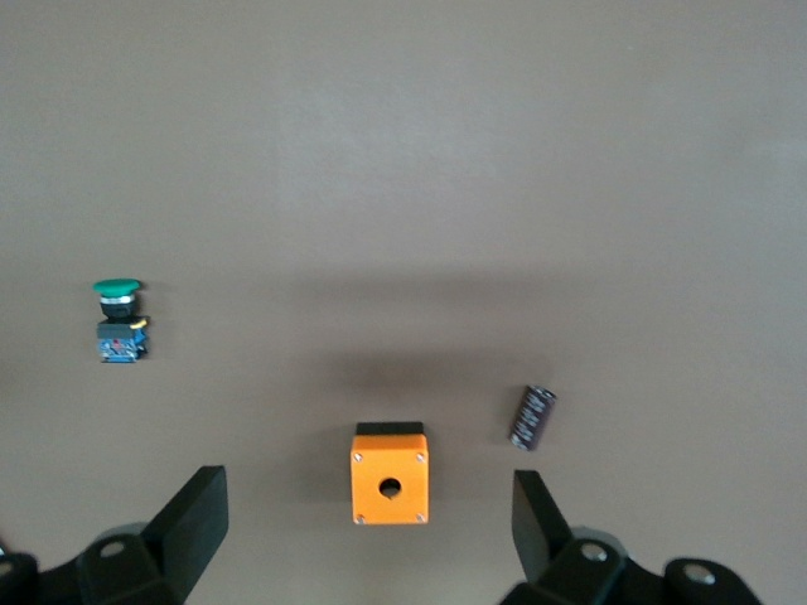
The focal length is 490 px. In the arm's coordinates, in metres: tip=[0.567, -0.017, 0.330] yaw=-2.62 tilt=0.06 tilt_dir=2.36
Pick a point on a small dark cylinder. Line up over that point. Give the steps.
Small dark cylinder: at (536, 406)
Spot straight below the gripper: (387, 308)
Error right in the image ≈ 0.149 m
Error up in the image ≈ -0.102 m
Image right, in the arm's axes = (cos(yaw), sin(yaw)) = (cos(-2.62), sin(-2.62)) = (-0.867, -0.498)
Image up, in the arm's axes = (-sin(yaw), cos(yaw)) = (0.498, -0.867)
Move = error right × image right + error up × image up = 0.149 × (-0.867, -0.498) + (-0.102) × (0.498, -0.867) = (-0.180, 0.014) m
New position = tip + move = (0.567, -0.017) + (-0.180, 0.014) = (0.387, -0.003) m
Length of the move = √((-0.180)² + 0.014²) = 0.181 m
Lined up before the move (within 0.02 m)? 0.181 ≥ 0.02, so no
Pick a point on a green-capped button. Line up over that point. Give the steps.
Green-capped button: at (110, 289)
Spot straight below the gripper: (387, 308)
Error right in the image ≈ -0.259 m
Error up in the image ≈ 0.028 m
Image right, in the arm's axes = (cos(yaw), sin(yaw)) = (cos(-2.62), sin(-2.62)) = (-0.867, -0.498)
Image up, in the arm's axes = (-sin(yaw), cos(yaw)) = (0.498, -0.867)
Move = error right × image right + error up × image up = -0.259 × (-0.867, -0.498) + 0.028 × (0.498, -0.867) = (0.238, 0.105) m
New position = tip + move = (0.567, -0.017) + (0.238, 0.105) = (0.805, 0.088) m
Length of the move = √(0.238² + 0.105²) = 0.260 m
Lined up before the move (within 0.02 m)? 0.260 ≥ 0.02, so no
